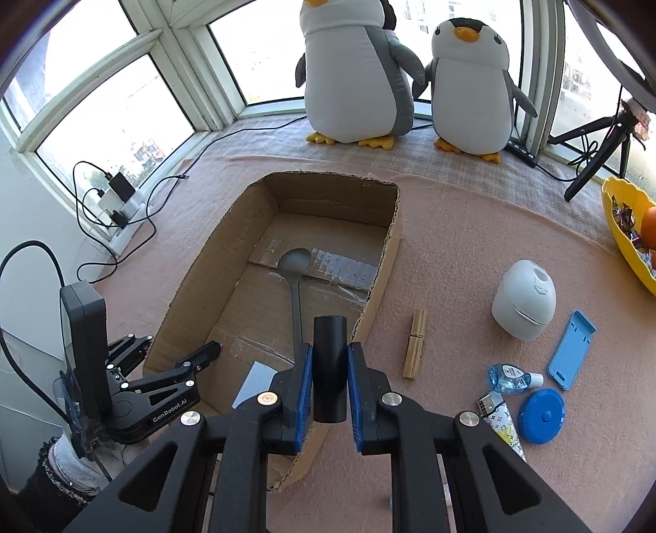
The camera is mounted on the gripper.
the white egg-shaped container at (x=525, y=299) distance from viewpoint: 14.4 cm
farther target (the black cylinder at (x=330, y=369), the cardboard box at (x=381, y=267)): the cardboard box
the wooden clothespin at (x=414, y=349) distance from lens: 19.1 cm
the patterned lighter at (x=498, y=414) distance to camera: 14.9 cm
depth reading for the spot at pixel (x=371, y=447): 6.5 cm
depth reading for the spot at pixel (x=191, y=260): 32.1 cm
